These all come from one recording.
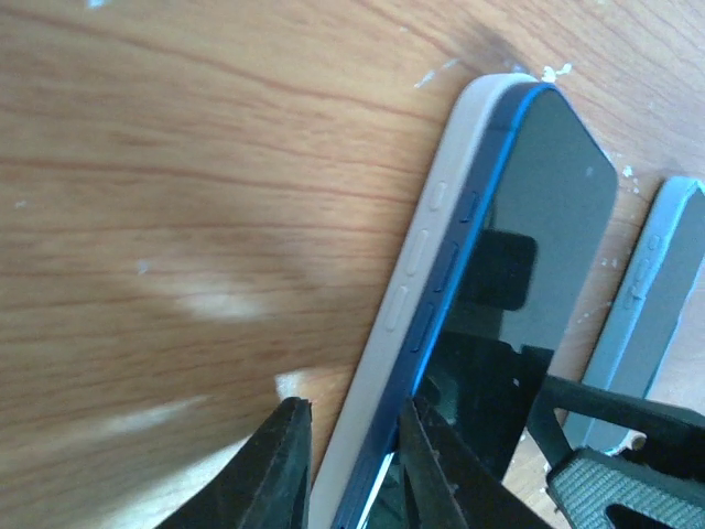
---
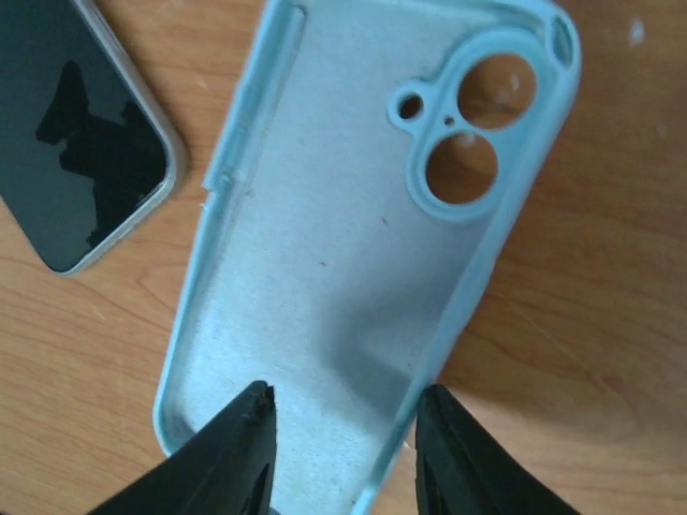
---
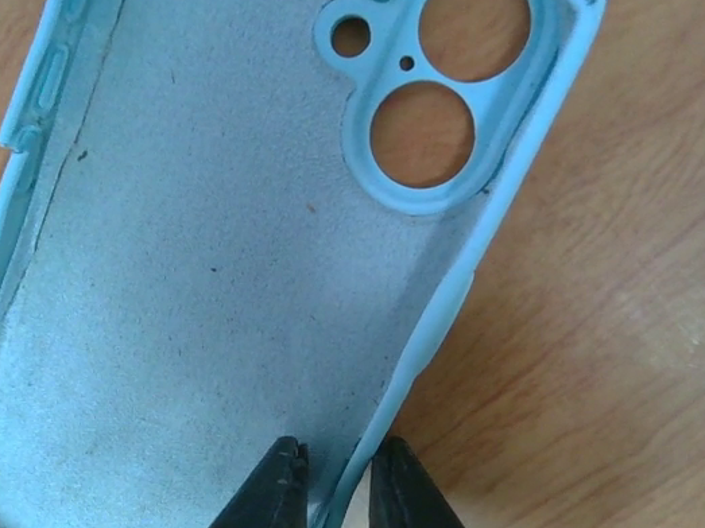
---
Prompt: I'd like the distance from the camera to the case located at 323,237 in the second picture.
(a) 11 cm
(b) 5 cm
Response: (a)

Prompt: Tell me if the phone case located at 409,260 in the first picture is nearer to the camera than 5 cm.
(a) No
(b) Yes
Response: (a)

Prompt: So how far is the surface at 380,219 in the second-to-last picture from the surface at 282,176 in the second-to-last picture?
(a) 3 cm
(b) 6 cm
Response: (a)

